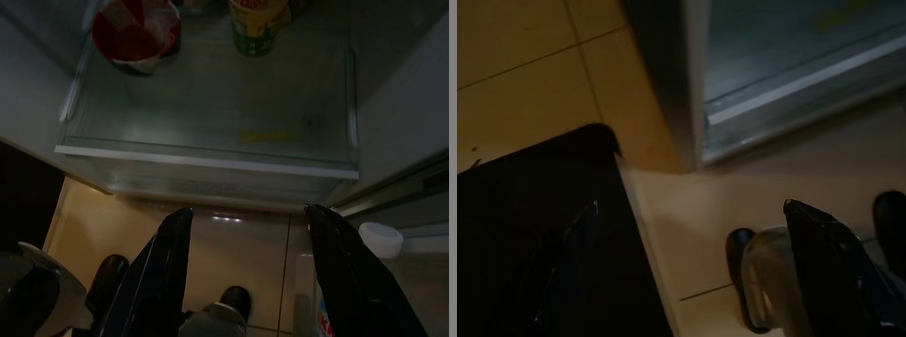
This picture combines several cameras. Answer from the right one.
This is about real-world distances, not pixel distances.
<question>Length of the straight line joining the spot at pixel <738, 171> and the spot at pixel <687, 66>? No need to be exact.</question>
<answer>49 cm</answer>
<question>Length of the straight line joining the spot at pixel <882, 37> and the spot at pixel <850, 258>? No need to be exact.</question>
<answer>40 cm</answer>
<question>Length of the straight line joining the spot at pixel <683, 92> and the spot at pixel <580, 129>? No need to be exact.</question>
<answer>50 cm</answer>
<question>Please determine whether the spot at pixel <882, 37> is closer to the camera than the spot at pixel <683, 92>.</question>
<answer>no</answer>
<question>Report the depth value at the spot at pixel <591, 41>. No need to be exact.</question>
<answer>69 cm</answer>
